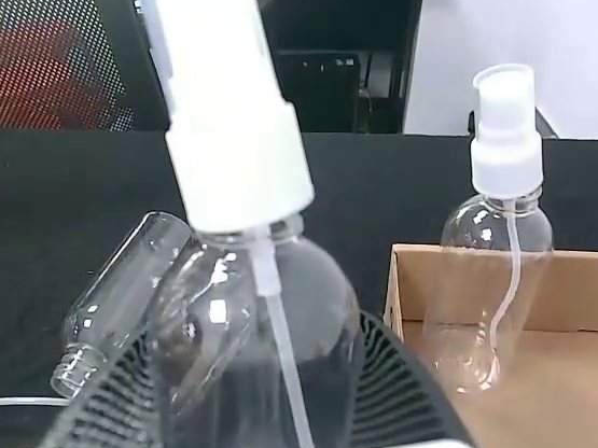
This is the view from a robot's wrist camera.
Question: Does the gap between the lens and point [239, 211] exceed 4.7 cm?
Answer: yes

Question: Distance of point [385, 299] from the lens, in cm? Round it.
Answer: Close to 26 cm.

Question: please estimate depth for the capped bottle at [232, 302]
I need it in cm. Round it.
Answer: The capped bottle at [232, 302] sits about 9 cm away.

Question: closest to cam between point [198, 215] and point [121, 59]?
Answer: The nearer one is point [198, 215].

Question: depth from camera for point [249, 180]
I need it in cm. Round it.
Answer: 9 cm, roughly.

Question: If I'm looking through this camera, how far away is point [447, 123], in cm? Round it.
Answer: Looks like 186 cm.

